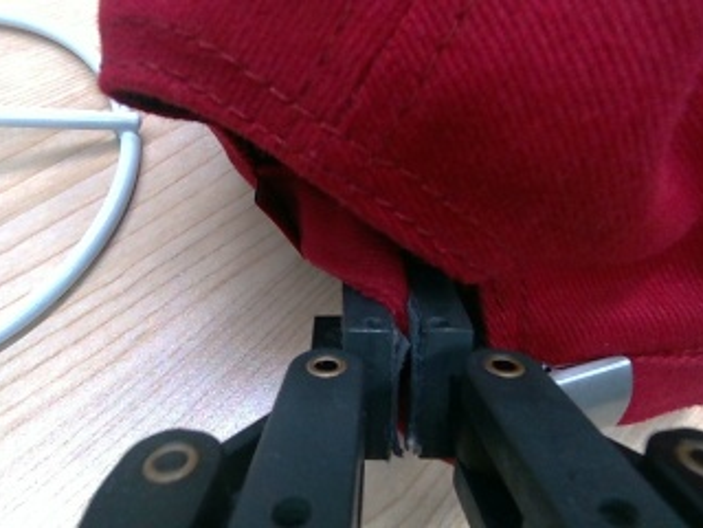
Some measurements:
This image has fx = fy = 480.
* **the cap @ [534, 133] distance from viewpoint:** 70 mm
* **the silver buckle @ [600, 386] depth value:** 84 mm
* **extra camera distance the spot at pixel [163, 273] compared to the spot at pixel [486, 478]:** 56 mm
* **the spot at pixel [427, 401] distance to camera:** 79 mm
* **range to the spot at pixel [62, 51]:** 161 mm
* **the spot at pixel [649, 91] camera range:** 67 mm
